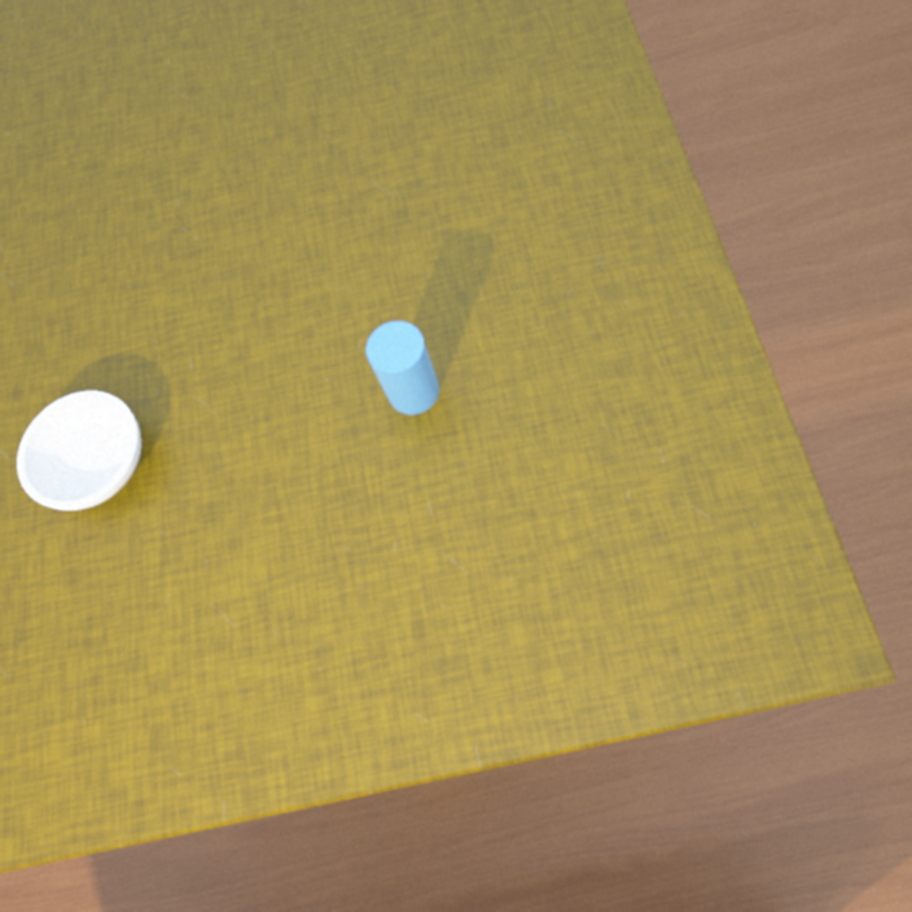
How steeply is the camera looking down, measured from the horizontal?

about 67°

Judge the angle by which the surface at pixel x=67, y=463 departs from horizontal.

about 0°

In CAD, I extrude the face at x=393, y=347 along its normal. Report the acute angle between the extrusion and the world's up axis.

about 0°

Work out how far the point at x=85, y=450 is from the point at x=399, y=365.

about 268 mm

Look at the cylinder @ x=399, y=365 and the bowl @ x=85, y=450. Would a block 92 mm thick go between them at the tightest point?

yes

